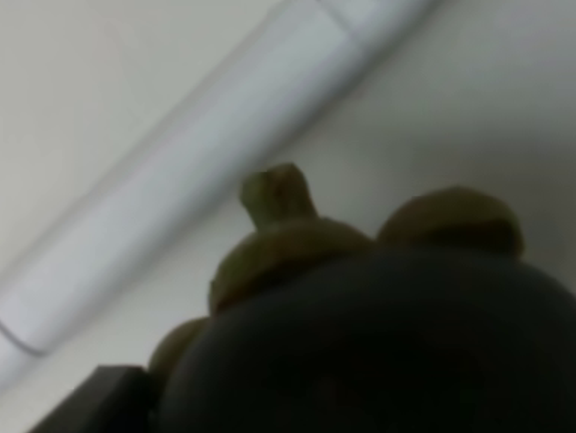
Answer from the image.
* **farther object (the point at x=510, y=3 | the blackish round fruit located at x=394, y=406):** point at x=510, y=3
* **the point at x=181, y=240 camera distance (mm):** 173
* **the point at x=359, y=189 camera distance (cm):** 16.4
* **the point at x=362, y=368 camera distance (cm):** 9.2
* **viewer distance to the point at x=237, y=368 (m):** 0.096
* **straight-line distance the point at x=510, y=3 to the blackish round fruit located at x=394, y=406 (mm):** 84
